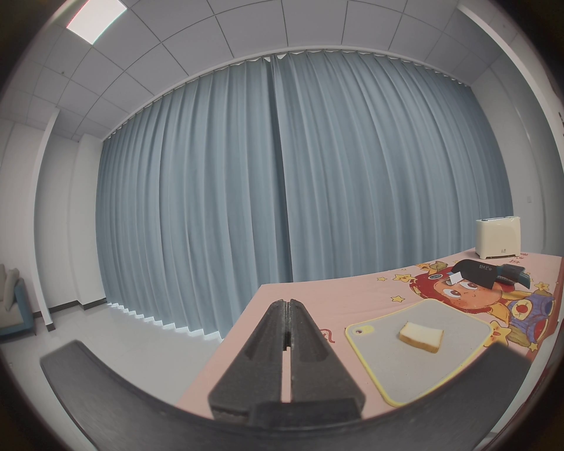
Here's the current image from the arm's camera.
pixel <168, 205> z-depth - 124 cm
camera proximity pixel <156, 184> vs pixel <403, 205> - Pixel <403, 205>
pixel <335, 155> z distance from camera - 103 cm
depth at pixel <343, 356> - 19 cm
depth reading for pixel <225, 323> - 119 cm
